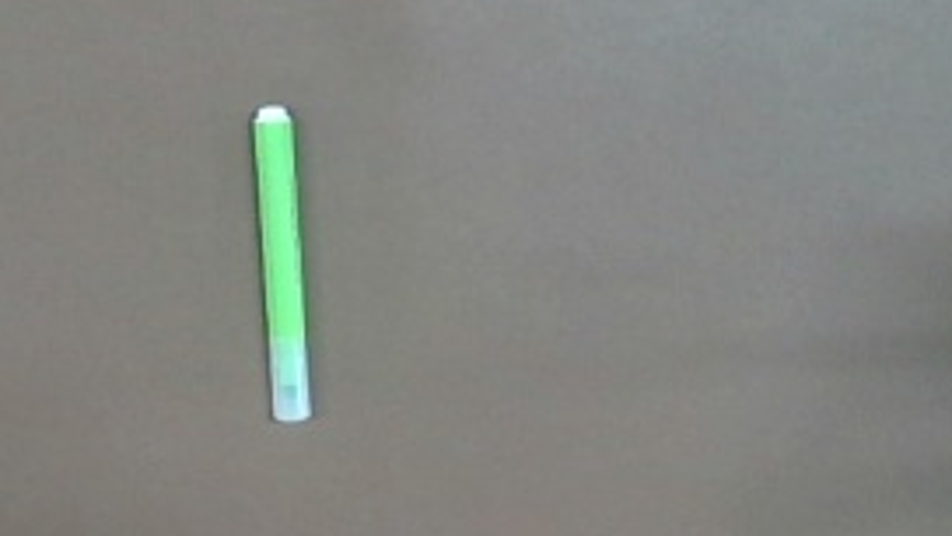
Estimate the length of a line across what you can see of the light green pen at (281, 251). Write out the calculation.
Physical size ≈ 13.4 cm
Edge pixels: (271, 106), (293, 421)
Size in the image = √((293 − 271)² + (421 − 106)²) = 316 px
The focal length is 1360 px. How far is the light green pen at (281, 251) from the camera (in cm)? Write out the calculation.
Depth = focal length × physical size ÷ size in the image = 1360 × 13.4 ÷ 316 = 57.7 cm
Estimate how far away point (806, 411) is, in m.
0.596
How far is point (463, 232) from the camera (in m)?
0.582
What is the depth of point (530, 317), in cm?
58.7
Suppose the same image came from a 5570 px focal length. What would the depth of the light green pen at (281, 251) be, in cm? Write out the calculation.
Depth = focal length × physical size ÷ size in the image = 5570 × 13.4 ÷ 316 = 236.2 cm
